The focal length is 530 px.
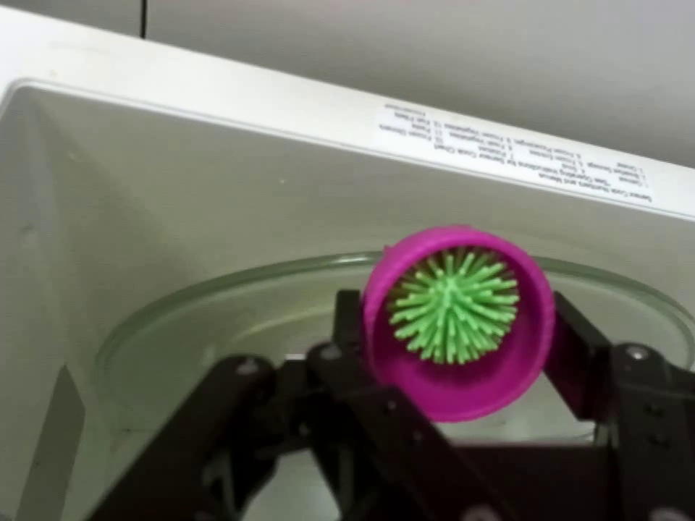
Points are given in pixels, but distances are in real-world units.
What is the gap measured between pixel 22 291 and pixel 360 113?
146 mm

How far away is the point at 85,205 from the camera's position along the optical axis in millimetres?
211

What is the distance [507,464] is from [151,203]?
171mm

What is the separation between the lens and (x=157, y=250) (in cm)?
23.6

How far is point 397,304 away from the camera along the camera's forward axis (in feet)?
0.538

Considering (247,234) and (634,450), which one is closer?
(634,450)

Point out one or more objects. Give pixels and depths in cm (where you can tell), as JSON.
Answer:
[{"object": "magenta cup", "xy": [462, 394], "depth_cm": 17.2}, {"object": "green spiky ball", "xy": [452, 305], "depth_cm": 16.3}, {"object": "glass turntable", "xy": [649, 293]}]

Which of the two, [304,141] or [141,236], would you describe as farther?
[141,236]

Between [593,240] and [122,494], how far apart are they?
8.59 inches

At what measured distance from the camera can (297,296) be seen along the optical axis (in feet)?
0.818

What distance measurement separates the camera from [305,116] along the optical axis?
19.4 cm

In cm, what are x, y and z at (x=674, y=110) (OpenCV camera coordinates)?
(15.1, -6.9, 24.4)

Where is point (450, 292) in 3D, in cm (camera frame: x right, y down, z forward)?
(3.2, 1.0, 16.2)

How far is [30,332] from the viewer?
0.733 feet

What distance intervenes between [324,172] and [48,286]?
0.445ft

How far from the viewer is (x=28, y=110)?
172mm

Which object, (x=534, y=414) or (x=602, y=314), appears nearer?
(x=602, y=314)

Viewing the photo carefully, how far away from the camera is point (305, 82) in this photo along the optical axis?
0.667 feet
